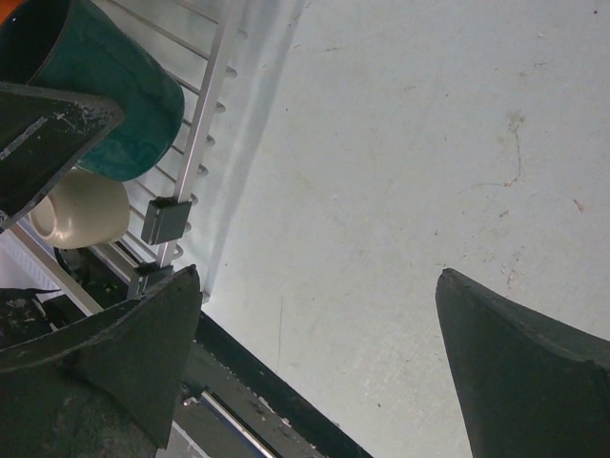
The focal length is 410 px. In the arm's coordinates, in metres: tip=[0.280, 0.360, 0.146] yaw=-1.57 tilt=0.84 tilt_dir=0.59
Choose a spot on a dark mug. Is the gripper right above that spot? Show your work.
Dark mug: at (58, 47)
Going straight down, the gripper lands at: (429, 216)
Offset right in the picture ~ -0.145 m
Offset up in the picture ~ 0.091 m
Picture right, in the arm's axes = (cos(yaw), sin(yaw)) = (cos(-1.57), sin(-1.57)) = (0.001, -1.000)
Picture up, in the arm's axes = (-sin(yaw), cos(yaw)) = (1.000, 0.001)
Move = offset right * picture right + offset up * picture up = -0.145 * (0.001, -1.000) + 0.091 * (1.000, 0.001) = (0.091, 0.145) m
New position = tip + move = (0.280, 0.360) + (0.091, 0.145) = (0.371, 0.505) m
Length of the move = sqrt(0.091**2 + 0.145**2) = 0.171 m
Lined up (within 0.02 m)? 0.171 >= 0.02, so no
